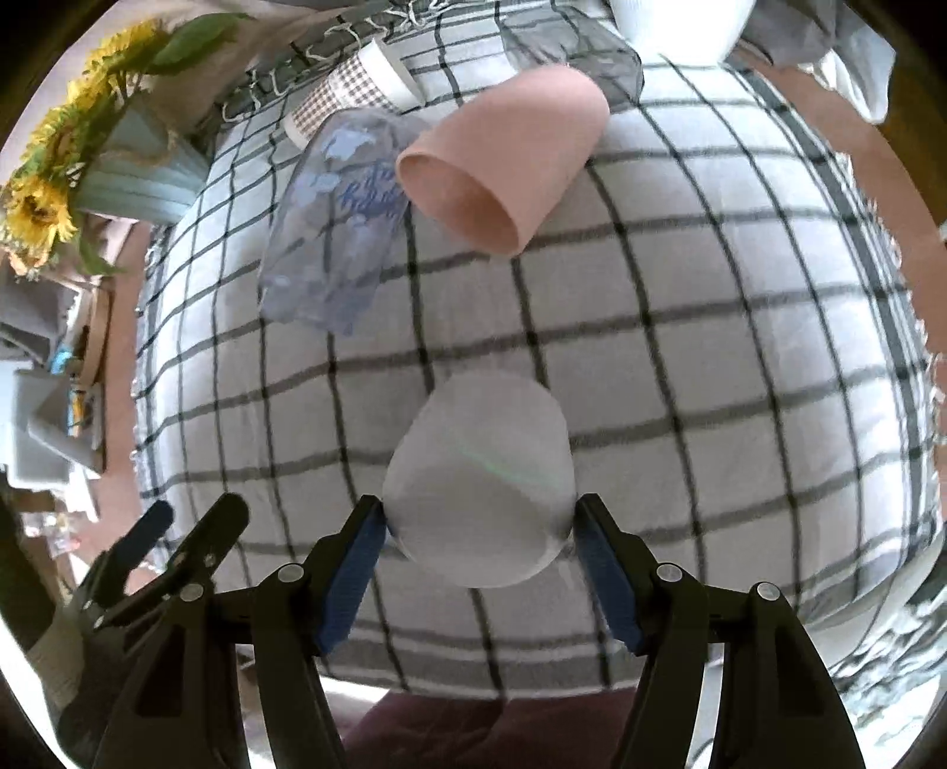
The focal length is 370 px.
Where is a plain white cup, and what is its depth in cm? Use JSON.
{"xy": [480, 491], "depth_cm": 10.2}
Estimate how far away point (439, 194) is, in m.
0.17
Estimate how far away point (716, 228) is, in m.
0.15
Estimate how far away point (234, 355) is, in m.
0.23
